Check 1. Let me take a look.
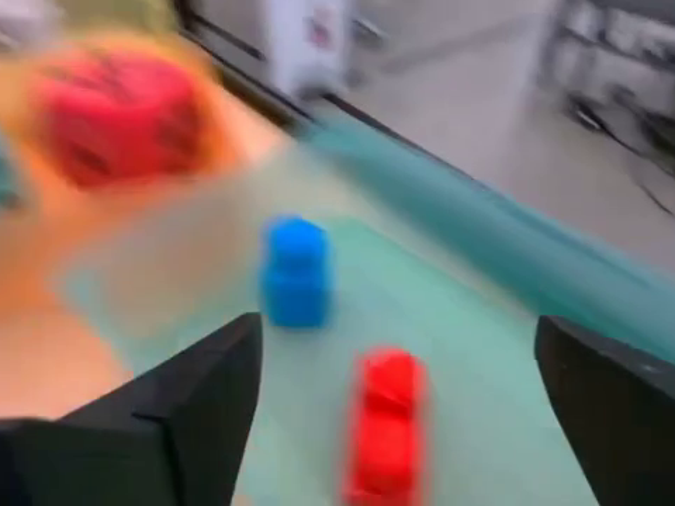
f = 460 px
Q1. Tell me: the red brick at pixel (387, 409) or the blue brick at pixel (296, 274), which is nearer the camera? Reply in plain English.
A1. Between the red brick at pixel (387, 409) and the blue brick at pixel (296, 274), the one that comes first in depth is the red brick.

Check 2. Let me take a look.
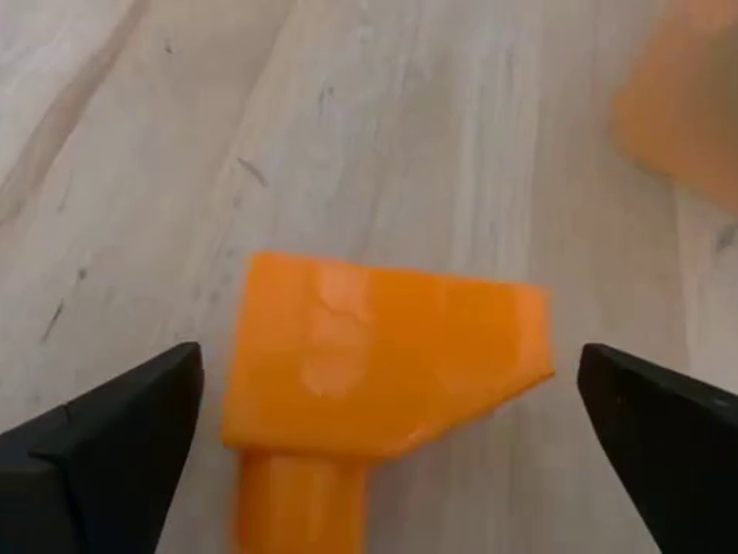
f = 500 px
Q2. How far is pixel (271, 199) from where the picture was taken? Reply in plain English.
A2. Pixel (271, 199) appears at a camera distance of 14.0 centimetres.

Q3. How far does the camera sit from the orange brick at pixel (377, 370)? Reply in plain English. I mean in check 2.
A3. From where the picture was taken, the orange brick at pixel (377, 370) is about 8.9 centimetres away.

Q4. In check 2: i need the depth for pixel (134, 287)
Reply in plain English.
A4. In camera coordinates, pixel (134, 287) has a depth of 12.4 centimetres.

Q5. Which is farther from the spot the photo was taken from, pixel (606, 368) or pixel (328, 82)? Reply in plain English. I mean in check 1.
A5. Comparing pixel (606, 368) with pixel (328, 82), the object at greater depth is pixel (328, 82).

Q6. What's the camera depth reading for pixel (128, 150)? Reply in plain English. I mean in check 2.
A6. Pixel (128, 150) appears at a camera distance of 14.1 centimetres.

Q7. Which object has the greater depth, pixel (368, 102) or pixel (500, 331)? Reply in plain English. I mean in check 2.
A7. Ranking pixel (368, 102) and pixel (500, 331) by depth, the farther comes out as pixel (368, 102).

